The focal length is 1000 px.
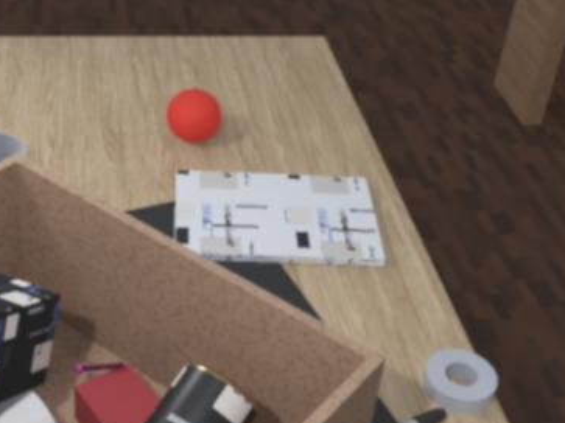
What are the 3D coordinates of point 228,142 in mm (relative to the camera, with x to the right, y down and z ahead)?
(-71, -89, 1290)

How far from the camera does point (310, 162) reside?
127.1 centimetres

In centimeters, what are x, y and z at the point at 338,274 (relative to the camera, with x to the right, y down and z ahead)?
(6.1, 6.9, 109.6)

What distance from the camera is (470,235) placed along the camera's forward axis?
7.909ft

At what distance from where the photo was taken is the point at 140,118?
1.315 metres

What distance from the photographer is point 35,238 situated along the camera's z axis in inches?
37.22

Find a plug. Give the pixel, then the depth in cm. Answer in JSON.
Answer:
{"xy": [425, 420], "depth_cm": 91.4}

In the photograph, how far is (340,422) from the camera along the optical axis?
72.3 centimetres

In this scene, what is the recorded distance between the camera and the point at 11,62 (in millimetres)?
1400

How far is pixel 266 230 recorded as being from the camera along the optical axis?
1.126m

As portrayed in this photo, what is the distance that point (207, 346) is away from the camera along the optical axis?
2.814 feet
